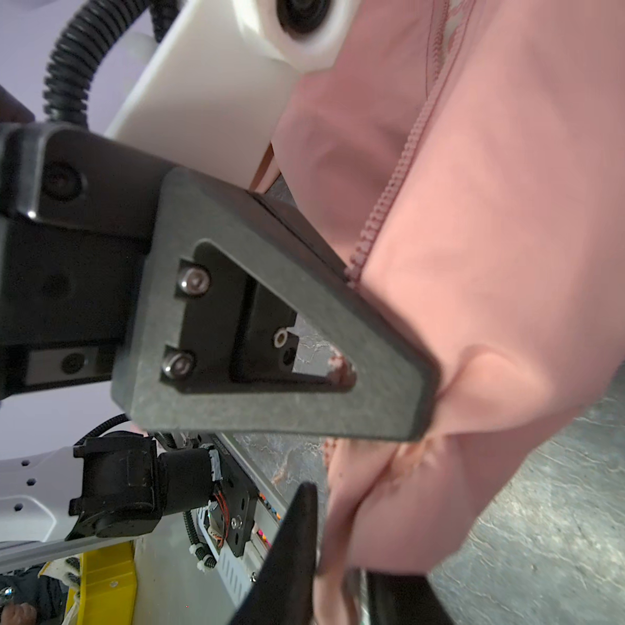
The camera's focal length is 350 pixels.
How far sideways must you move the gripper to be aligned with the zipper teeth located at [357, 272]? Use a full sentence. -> Compared with the fingertips, the zipper teeth located at [357, 272] sits off to the side by 0.005 metres right.
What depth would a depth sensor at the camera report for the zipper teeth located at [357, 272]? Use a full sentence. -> The camera depth at the zipper teeth located at [357, 272] is 0.079 metres.
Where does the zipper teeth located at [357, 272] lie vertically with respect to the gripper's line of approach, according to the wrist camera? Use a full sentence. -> The vertical component of the zipper teeth located at [357, 272]'s offset from the gripper axis, in the wrist image, is 0.057 metres up.
